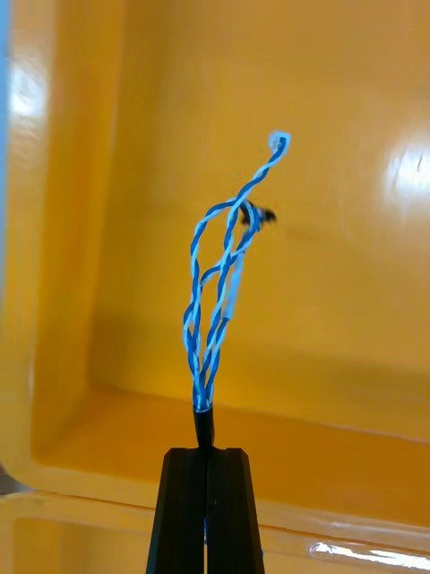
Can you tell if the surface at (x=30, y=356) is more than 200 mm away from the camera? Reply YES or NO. NO
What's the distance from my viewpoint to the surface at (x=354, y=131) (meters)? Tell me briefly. The range from the camera to the surface at (x=354, y=131) is 0.187 m.
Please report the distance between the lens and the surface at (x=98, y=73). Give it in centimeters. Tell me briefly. The surface at (x=98, y=73) is at a depth of 16.8 cm.
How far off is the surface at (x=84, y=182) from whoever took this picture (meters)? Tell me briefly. The distance from the camera to the surface at (x=84, y=182) is 0.176 m.
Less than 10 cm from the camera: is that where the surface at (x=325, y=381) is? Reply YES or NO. NO
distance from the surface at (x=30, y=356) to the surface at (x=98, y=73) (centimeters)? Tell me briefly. The estimated distance from the surface at (x=98, y=73) to the surface at (x=30, y=356) is 13.6 cm.
